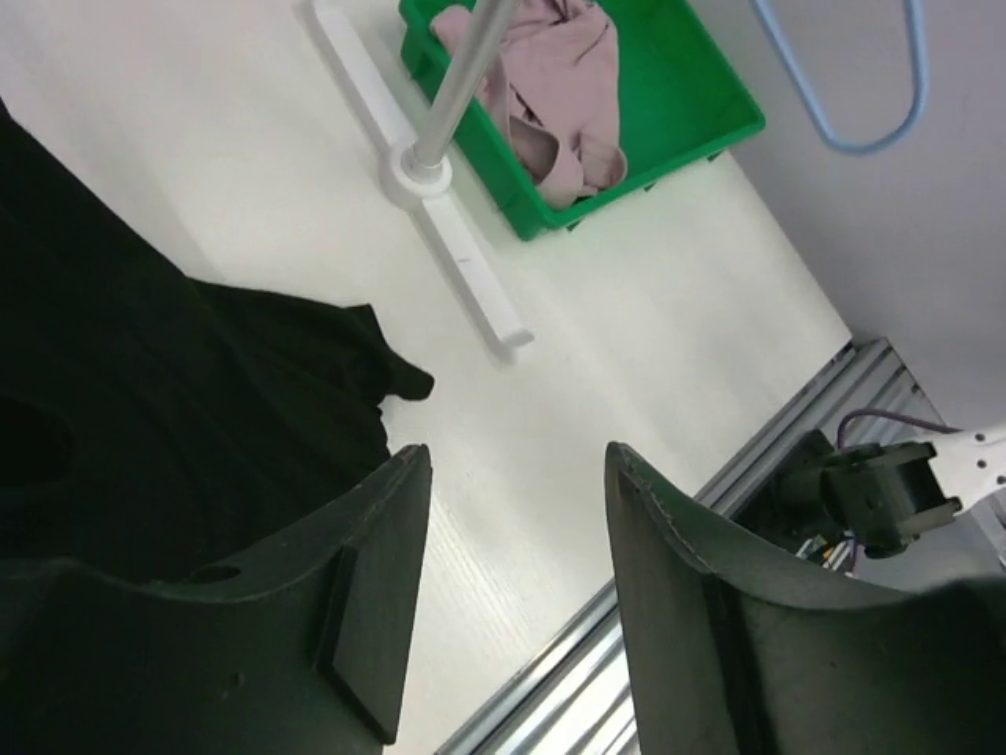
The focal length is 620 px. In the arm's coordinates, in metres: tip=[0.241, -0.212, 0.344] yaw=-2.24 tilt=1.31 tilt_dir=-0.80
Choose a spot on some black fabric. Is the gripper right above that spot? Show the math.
Black fabric: pixel (183, 416)
Going straight down, the gripper lands at: (318, 575)
Offset right in the image ≈ -0.095 m
Offset up in the image ≈ 0.077 m
Image right, in the arm's axes = (cos(yaw), sin(yaw)) = (cos(-2.24), sin(-2.24)) = (-0.620, -0.784)
Image up, in the arm's axes = (-sin(yaw), cos(yaw)) = (0.784, -0.620)
Move = offset right × image right + offset up × image up = -0.095 × (-0.620, -0.784) + 0.077 × (0.784, -0.620) = (0.119, 0.027) m
Goal = tip + move = (0.241, -0.212) + (0.119, 0.027) = (0.360, -0.185) m
Distance to move = √(0.119² + 0.027²) = 0.122 m
Lined up (within 0.02 m)? 0.122 ≥ 0.02, so no
